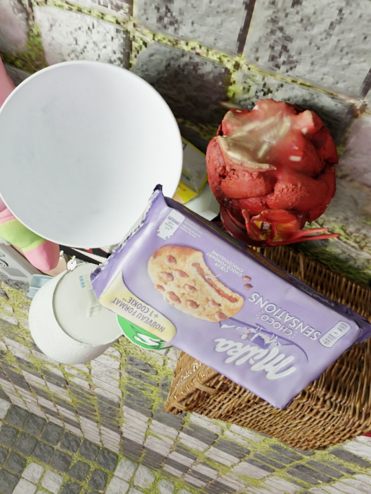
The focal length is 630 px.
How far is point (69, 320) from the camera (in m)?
0.78
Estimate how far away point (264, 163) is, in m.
0.41
